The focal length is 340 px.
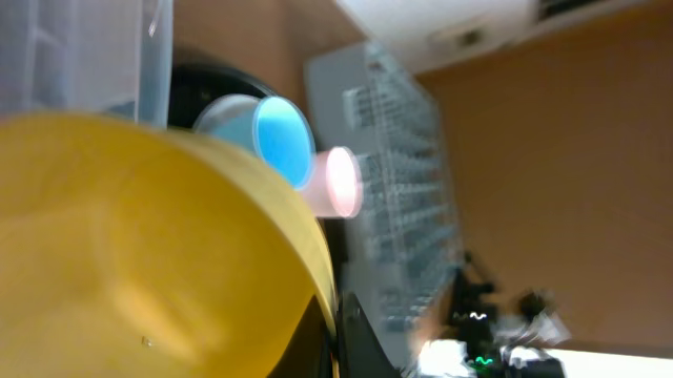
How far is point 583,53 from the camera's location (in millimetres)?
868

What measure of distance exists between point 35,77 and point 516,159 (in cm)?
100.6

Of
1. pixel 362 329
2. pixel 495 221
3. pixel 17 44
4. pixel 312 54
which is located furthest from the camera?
pixel 495 221

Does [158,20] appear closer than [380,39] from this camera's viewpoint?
Yes

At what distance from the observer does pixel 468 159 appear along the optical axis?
99.8cm

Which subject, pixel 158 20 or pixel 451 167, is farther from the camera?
pixel 451 167

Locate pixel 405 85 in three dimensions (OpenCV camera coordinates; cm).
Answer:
(14.3, -21.8, 71.3)

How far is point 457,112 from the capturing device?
39.55 inches

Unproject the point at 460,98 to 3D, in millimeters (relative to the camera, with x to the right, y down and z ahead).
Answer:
(361, -269, 1000)

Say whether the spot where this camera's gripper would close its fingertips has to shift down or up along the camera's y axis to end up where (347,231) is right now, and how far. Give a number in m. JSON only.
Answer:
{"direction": "down", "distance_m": 0.028}

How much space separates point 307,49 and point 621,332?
3.282 feet

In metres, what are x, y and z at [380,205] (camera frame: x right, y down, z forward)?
(0.062, 0.022, 0.493)

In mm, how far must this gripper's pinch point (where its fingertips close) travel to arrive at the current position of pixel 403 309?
413

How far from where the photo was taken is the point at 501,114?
0.96 metres

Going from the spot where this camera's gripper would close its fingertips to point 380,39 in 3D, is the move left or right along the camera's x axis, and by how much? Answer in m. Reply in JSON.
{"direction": "right", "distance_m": 0.102}

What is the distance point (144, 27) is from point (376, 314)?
0.43 meters

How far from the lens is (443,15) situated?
0.73 metres

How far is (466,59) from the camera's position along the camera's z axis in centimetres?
94.2

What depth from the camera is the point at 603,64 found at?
2.795ft

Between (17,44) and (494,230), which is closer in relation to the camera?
(17,44)

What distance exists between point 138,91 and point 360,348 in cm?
17.8

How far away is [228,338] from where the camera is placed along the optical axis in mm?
141

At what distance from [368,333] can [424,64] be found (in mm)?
984

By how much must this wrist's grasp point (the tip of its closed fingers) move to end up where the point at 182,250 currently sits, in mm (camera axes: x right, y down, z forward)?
(-62, -9, 43)

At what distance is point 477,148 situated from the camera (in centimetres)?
98.7

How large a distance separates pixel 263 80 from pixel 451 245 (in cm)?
70.3

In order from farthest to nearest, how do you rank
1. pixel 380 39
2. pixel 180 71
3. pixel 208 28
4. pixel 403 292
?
pixel 380 39 → pixel 403 292 → pixel 208 28 → pixel 180 71
